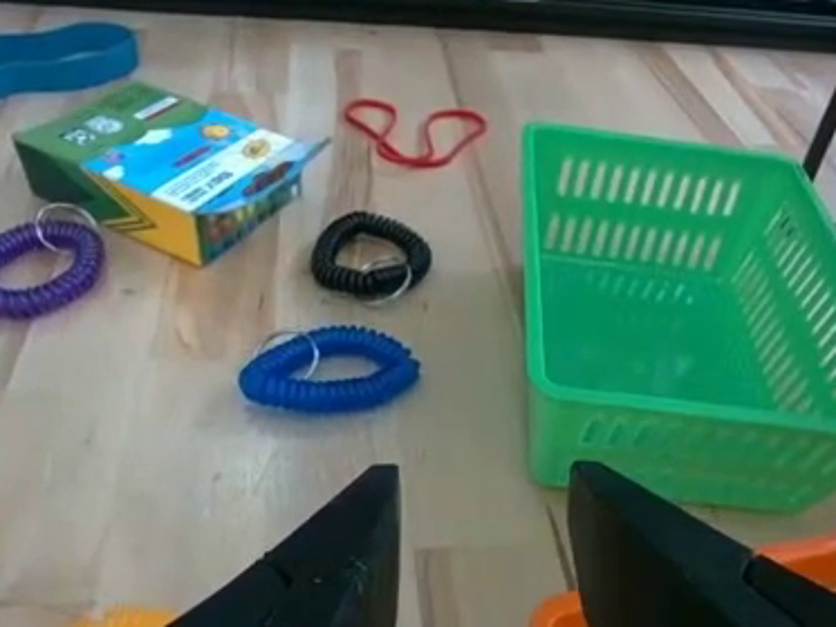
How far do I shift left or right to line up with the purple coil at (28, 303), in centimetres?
15.8 centimetres to the left
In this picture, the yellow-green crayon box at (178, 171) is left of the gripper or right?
Left
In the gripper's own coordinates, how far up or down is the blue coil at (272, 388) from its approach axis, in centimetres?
3.1 centimetres down
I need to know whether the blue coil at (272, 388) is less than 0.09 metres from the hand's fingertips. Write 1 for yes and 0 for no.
0
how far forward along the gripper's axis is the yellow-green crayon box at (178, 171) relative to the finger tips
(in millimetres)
212 millimetres
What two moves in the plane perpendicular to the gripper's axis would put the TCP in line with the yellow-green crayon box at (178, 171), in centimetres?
11.5 centimetres to the left / 3.2 centimetres up
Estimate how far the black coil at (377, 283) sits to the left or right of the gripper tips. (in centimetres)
3.3 centimetres to the left
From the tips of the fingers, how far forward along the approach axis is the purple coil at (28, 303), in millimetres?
161 millimetres
